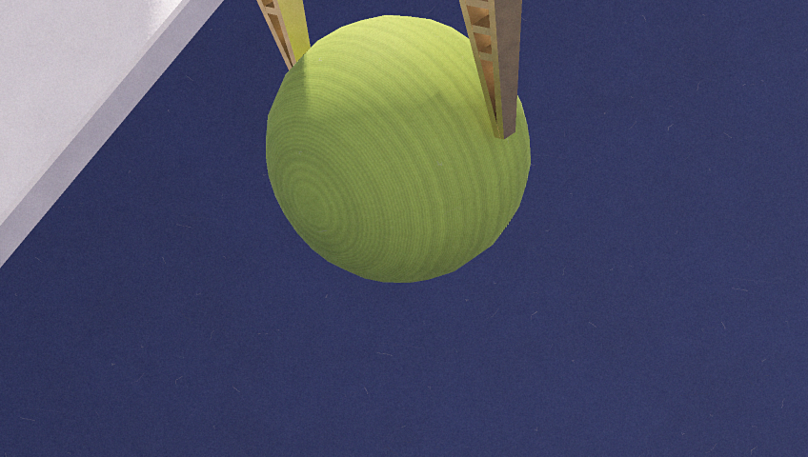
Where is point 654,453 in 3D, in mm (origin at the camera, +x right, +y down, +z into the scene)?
(176, 159, 1553)

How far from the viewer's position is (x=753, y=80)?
5.498 ft

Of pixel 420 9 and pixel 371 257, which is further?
pixel 420 9

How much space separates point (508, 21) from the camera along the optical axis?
628 mm

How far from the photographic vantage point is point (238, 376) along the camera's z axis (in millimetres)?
1596

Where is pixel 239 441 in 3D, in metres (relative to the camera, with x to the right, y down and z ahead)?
(-0.118, 0.152, 1.575)

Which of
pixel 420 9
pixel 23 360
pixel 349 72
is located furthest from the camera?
pixel 420 9

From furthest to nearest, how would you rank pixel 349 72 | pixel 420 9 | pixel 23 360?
1. pixel 420 9
2. pixel 23 360
3. pixel 349 72

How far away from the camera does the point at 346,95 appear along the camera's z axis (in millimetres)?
649

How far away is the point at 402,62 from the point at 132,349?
0.987 metres

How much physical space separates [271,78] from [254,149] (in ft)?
0.206

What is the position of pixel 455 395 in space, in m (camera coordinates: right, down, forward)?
(0.037, 0.120, 1.580)

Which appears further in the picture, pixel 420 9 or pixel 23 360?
pixel 420 9

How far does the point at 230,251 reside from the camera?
1639mm

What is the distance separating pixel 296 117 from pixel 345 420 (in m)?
0.934

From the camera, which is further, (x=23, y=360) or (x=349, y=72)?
(x=23, y=360)

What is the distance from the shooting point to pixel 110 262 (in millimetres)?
1641

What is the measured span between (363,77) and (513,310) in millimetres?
965

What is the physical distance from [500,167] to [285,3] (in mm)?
93

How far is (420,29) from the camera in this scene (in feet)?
2.183

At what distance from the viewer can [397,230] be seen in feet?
2.143

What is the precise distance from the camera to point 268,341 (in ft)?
5.270

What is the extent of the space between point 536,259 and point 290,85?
0.966 meters
